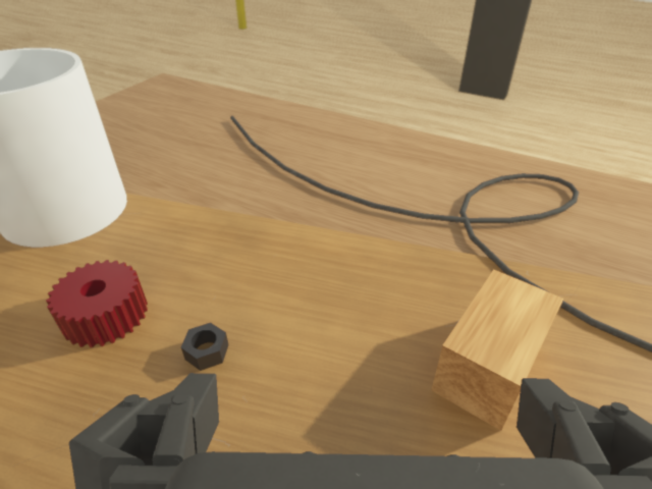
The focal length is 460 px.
> Check if the block at <494, 347> is closer to camera than the gear at <100, 310>.
yes
> How much extra depth does the spot at <546, 247> have over the nut at <201, 338>?
approx. 0.065 m
> What is the distance between the camera and the mug at <52, 152>?
approx. 0.262 m
> Please report the distance between the lens and the spot at <381, 387>.
approx. 0.213 m
